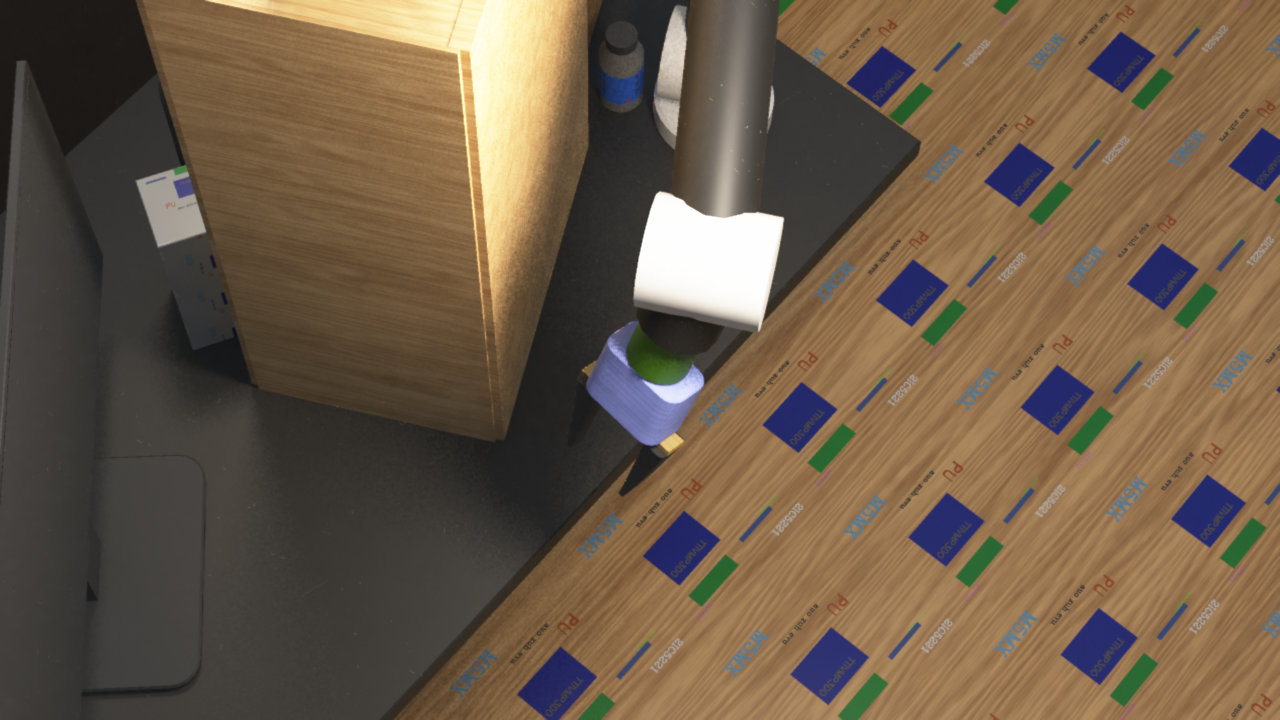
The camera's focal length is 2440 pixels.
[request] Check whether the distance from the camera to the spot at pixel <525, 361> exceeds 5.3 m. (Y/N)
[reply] N.
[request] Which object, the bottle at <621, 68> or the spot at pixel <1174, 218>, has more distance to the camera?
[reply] The spot at pixel <1174, 218>.
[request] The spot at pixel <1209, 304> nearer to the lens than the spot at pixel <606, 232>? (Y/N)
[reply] N.
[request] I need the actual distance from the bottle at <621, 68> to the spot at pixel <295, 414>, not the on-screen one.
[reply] About 0.4 m.
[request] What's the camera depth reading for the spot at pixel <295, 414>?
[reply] About 2.2 m.
